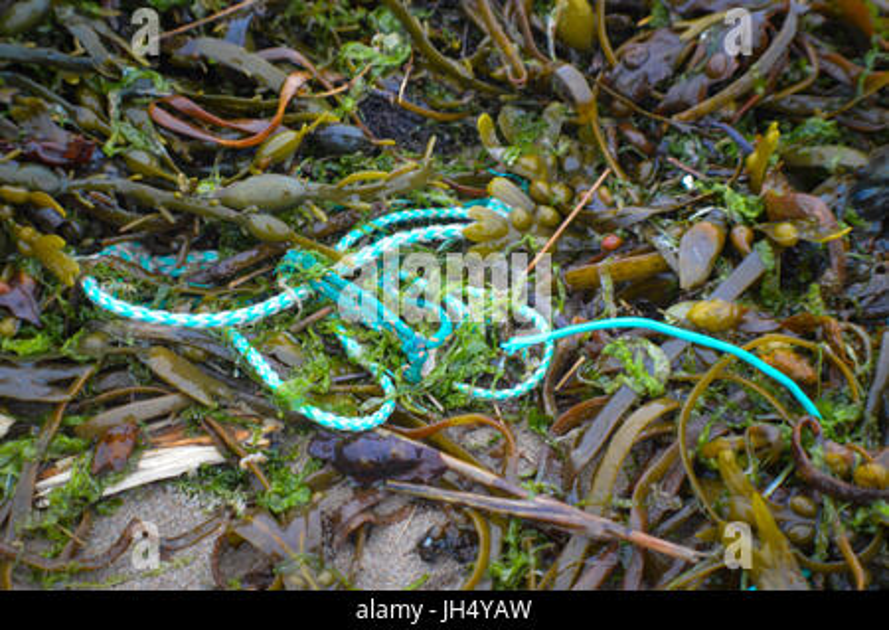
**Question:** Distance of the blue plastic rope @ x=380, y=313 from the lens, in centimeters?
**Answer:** roughly 46.6 cm

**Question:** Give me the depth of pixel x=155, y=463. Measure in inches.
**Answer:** roughly 17.4 in

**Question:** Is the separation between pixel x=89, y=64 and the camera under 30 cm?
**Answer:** no

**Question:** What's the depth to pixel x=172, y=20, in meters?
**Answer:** roughly 0.502 m

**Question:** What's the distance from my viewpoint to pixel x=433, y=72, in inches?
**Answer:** roughly 21.2 in

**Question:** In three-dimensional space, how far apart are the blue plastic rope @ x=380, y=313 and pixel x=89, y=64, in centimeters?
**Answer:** roughly 22.3 cm

